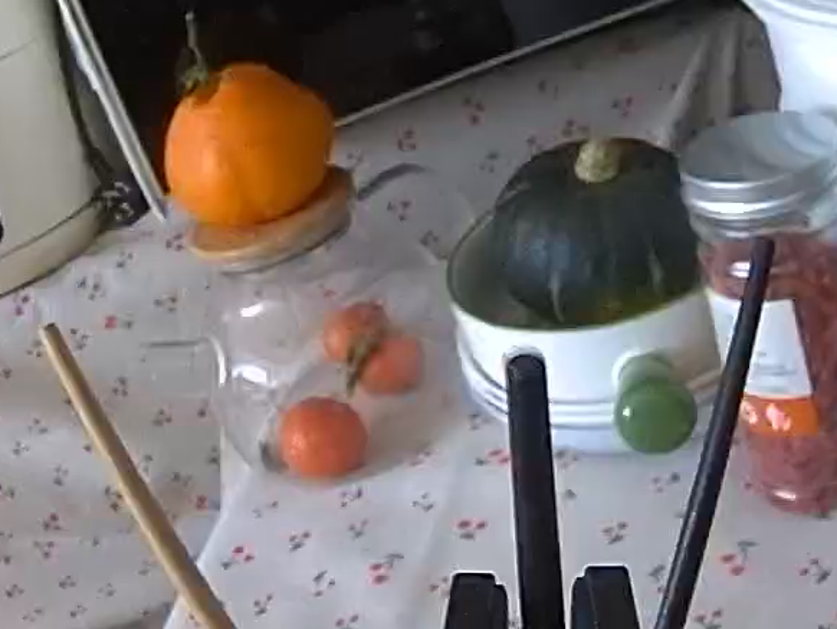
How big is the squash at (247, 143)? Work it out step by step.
Actual span: about 7.6 cm
Edge pixels: (232, 228), (263, 65)
Span in the image = sqrt((263 - 232)^2 + (228 - 65)^2) = 166 px
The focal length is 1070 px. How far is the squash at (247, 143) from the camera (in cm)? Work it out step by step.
Depth = focal length * actual span / span in the image = 1070 * 7.6 / 166 = 49.0 cm
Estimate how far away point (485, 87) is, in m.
0.66
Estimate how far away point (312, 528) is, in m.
0.49
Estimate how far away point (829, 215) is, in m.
0.35
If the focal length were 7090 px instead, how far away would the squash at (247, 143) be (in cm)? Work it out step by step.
Depth = focal length * actual span / span in the image = 7090 * 7.6 / 166 = 324.6 cm
